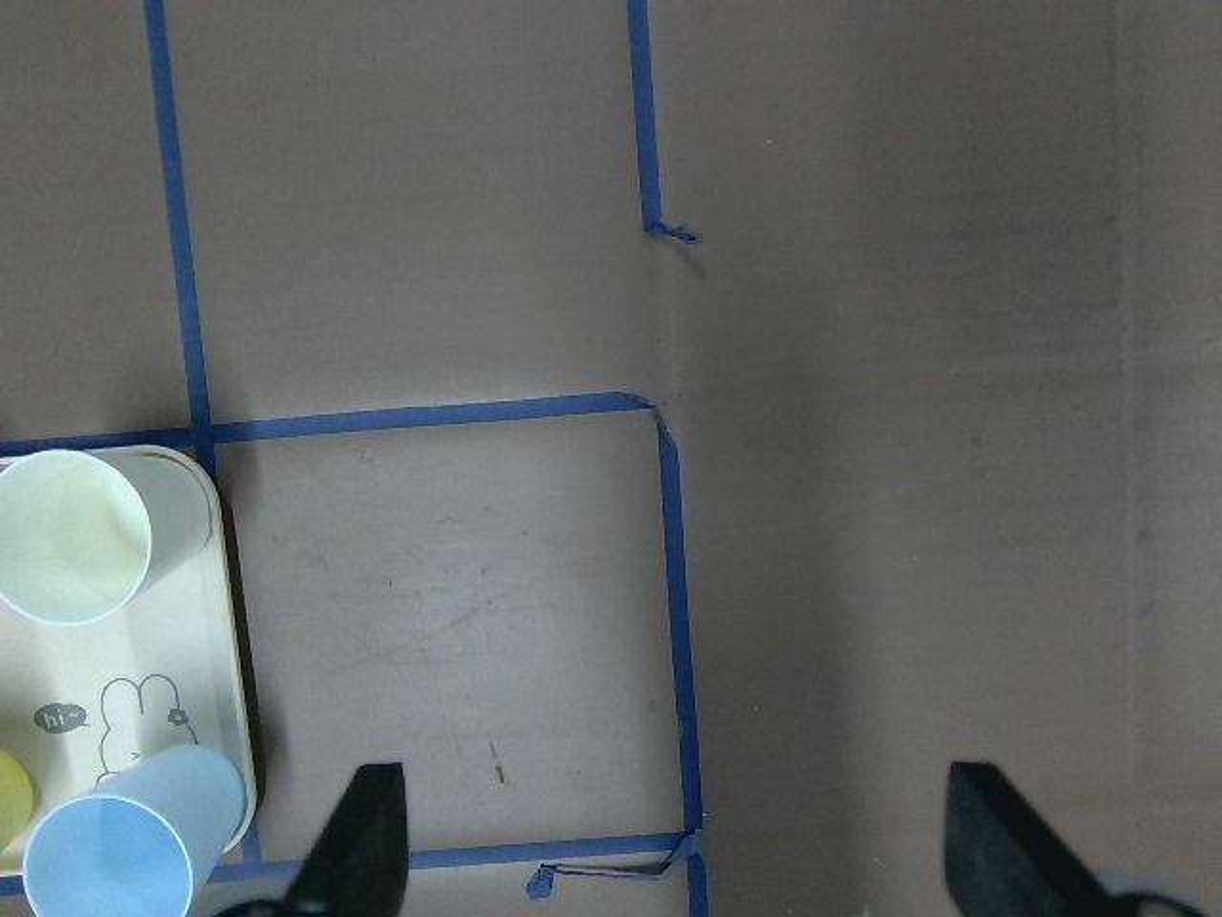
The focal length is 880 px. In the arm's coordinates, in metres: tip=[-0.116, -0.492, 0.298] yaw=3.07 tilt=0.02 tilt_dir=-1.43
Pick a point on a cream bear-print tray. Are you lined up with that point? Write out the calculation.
Cream bear-print tray: pixel (121, 688)
Spot straight below the gripper: (643, 523)
Offset right in the image ~ -0.280 m
Offset up in the image ~ -0.087 m
Image right, in the arm's axes = (cos(yaw), sin(yaw)) = (cos(3.07), sin(3.07)) = (-0.997, 0.072)
Image up, in the arm's axes = (-sin(yaw), cos(yaw)) = (-0.072, -0.997)
Move = offset right * image right + offset up * image up = -0.280 * (-0.997, 0.072) + (-0.087) * (-0.072, -0.997) = (0.285, 0.067) m
New position = tip + move = (-0.116, -0.492) + (0.285, 0.067) = (0.169, -0.425) m
Length of the move = sqrt(0.285**2 + 0.067**2) = 0.293 m
Lined up (within 0.02 m)? 0.293 >= 0.02, so no
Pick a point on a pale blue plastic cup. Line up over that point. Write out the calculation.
Pale blue plastic cup: pixel (128, 849)
Spot straight below the gripper: (643, 523)
Offset right in the image ~ -0.264 m
Offset up in the image ~ -0.161 m
Image right, in the arm's axes = (cos(yaw), sin(yaw)) = (cos(3.07), sin(3.07)) = (-0.997, 0.072)
Image up, in the arm's axes = (-sin(yaw), cos(yaw)) = (-0.072, -0.997)
Move = offset right * image right + offset up * image up = -0.264 * (-0.997, 0.072) + (-0.161) * (-0.072, -0.997) = (0.275, 0.142) m
New position = tip + move = (-0.116, -0.492) + (0.275, 0.142) = (0.159, -0.350) m
Length of the move = sqrt(0.275**2 + 0.142**2) = 0.309 m
Lined up before moving (within 0.02 m)? 0.309 >= 0.02, so no
